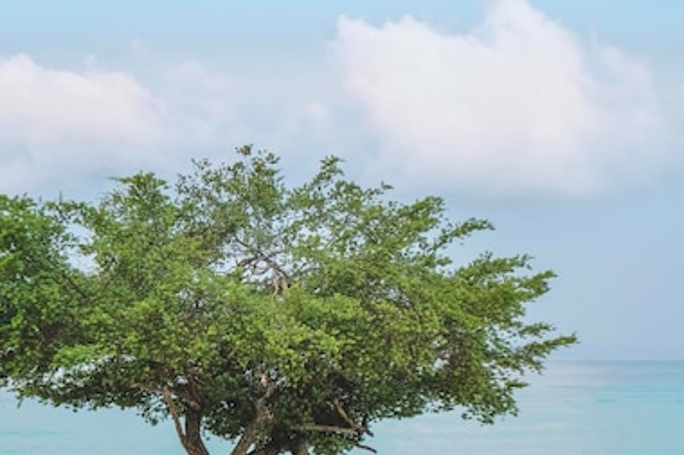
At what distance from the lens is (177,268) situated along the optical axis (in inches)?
536

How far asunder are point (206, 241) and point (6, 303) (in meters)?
2.94

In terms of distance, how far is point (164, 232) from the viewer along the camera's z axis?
48.0 ft

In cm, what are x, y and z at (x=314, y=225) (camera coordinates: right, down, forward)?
(-36, -2, 1537)

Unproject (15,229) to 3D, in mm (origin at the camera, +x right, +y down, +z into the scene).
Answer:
(-3620, 18, 13094)

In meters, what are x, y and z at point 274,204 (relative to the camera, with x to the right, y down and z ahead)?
(-0.86, -0.30, 15.31)

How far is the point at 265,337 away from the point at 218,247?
2484 millimetres

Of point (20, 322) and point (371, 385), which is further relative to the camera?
point (371, 385)

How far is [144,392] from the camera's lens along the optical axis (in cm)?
1592

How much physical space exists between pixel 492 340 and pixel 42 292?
5.93 meters

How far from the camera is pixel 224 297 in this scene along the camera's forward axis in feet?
44.6

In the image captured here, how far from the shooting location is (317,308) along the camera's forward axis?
44.9 feet

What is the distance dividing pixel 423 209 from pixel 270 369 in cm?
293

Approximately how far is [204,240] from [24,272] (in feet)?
8.71

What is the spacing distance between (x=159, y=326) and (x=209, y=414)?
3.13 metres

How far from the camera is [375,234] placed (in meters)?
15.4

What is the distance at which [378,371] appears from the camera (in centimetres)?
1462

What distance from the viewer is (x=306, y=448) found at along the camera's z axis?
1635 centimetres

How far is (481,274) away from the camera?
1541cm
